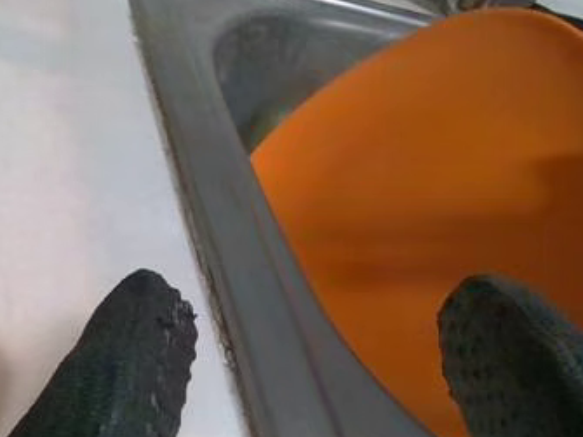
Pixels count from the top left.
**Question:** Which is the far one, point (x=463, y=399) or point (x=321, y=166)?
**Answer:** point (x=321, y=166)

**Question:** What distance separates point (x=26, y=350) from the camera, in cm? Digits only.
**Answer:** 16.2

**Question:** Let me know the depth of point (x=357, y=169). Give it in cm. Digits only.
**Answer:** 31.6

